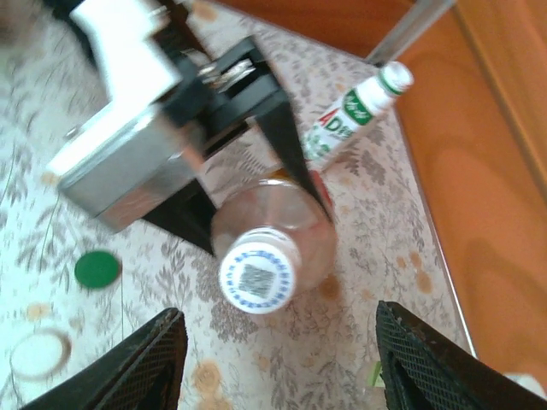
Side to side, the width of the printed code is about 1.1 cm.
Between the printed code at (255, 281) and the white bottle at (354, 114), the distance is 36.0 cm.
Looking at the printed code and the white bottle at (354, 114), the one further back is the white bottle.
